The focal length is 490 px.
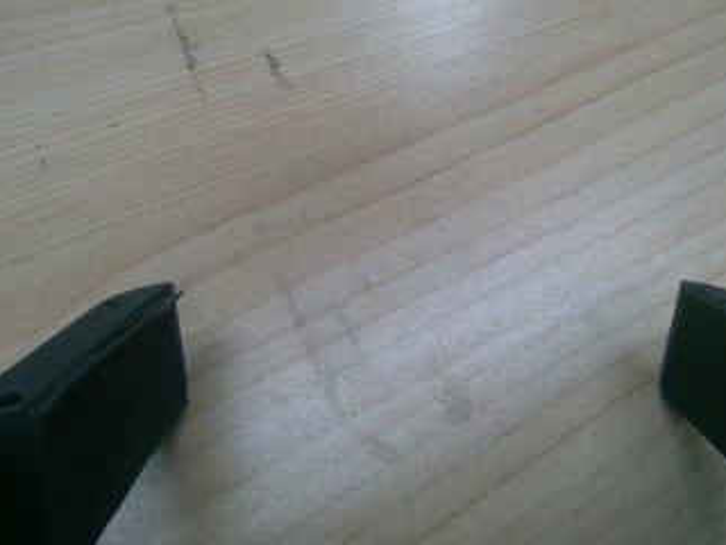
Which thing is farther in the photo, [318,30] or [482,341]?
[318,30]

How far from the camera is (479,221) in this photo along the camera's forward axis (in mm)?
113

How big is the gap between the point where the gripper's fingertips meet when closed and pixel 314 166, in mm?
41

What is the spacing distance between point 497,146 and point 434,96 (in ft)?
0.07

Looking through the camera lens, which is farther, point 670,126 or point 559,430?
point 670,126

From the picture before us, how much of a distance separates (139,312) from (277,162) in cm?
5.9

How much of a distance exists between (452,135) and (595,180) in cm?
3.6

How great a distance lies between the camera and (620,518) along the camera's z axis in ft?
0.28

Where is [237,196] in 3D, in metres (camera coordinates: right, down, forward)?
(-0.030, -0.018, 0.118)

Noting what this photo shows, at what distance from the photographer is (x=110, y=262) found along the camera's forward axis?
11.1cm

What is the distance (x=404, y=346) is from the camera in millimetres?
101

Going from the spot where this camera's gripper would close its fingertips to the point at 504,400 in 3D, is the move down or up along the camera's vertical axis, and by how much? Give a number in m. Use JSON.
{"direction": "down", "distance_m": 0.018}

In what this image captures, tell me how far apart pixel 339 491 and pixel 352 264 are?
0.05m

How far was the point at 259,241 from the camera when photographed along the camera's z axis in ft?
0.37

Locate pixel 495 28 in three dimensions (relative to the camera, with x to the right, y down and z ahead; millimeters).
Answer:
(39, -71, 142)

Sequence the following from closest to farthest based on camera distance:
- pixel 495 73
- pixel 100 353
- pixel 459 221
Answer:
pixel 100 353 → pixel 459 221 → pixel 495 73

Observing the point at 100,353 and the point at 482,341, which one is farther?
the point at 482,341

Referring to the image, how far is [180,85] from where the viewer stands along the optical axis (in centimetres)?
13.4

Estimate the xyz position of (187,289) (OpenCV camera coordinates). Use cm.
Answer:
(-3.8, 0.4, 10.7)

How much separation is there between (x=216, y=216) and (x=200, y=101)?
3.8 cm

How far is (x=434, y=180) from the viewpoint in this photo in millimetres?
119

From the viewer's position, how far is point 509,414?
9.4cm

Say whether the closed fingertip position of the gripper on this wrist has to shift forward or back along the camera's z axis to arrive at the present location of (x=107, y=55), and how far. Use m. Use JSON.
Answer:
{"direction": "forward", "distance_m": 0.027}

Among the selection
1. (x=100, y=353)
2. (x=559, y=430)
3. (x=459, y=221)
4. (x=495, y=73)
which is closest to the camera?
(x=100, y=353)

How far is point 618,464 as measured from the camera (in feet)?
0.29

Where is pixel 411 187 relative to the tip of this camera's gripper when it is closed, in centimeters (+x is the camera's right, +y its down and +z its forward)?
(0.0, -2.8, 0.4)

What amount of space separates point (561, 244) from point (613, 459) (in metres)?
0.05
